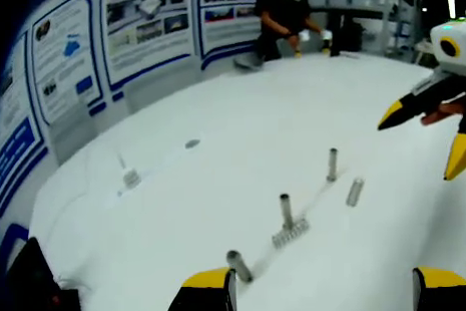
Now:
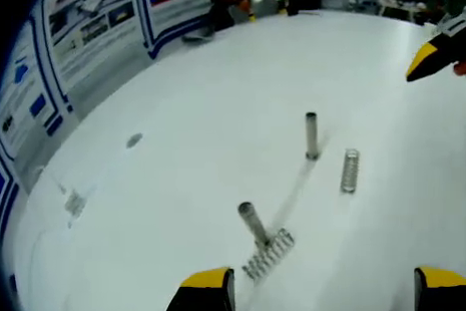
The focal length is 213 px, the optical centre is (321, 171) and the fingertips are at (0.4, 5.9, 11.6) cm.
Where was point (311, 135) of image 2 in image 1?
[331, 164]
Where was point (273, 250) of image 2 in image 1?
[293, 231]
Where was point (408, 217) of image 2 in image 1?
[390, 227]
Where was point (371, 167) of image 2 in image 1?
[371, 190]
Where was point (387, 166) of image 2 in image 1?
[383, 192]
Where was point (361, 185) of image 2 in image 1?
[361, 202]
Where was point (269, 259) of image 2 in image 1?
[290, 236]
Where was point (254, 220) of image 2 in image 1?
[287, 207]
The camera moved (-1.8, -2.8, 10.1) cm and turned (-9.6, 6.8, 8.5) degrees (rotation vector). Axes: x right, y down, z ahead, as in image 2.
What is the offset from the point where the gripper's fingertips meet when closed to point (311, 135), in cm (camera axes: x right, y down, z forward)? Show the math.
Same point in image 1: (331, 164)
Lens distortion: small
With the camera's turn undone = (331, 164) rotated by (9.6, -6.8, -8.5) degrees = (302, 128)
Disparity in x = 302 - 311 = -9 px, too small to triangulate
Estimated depth ≈ 21.9 cm
Right of the camera = (x - centre x) · depth / focal length = (311 - 321) · 21.9 / 213 = -1.0 cm
Down from the camera = (y - centre y) · depth / focal length = (135 - 171) · 21.9 / 213 = -3.7 cm
Offset = (right, down, depth) - fingertips = (-1.0, -3.7, 21.9) - (0.4, 5.9, 11.6) = (-1.4, -9.6, 10.3) cm
Between the fingers? no
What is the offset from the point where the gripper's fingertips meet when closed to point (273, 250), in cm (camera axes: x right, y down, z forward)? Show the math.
Same point in image 1: (293, 231)
Lens distortion: small
With the camera's turn undone = (293, 231) rotated by (9.6, -6.8, -8.5) degrees = (275, 200)
Disparity in y = 200 - 250 = -50 px
Pixels from centre = 200 - 171 = 29 px
Depth = (focal length · move down - pixels from centre · move ahead) / disparity = (213 · (-2.8) - 29 · 10.1) / (-50) = (-596.4 - 292.9) / (-50) = -889.3 / (-50) = 17.8 cm
Right of the camera ≈ -4.3 cm
Down from the camera ≈ 7.0 cm
Offset = (right, down, depth) - fingertips = (-4.3, 7.0, 17.8) - (0.4, 5.9, 11.6) = (-4.7, 1.1, 6.2) cm
Between the fingers? no
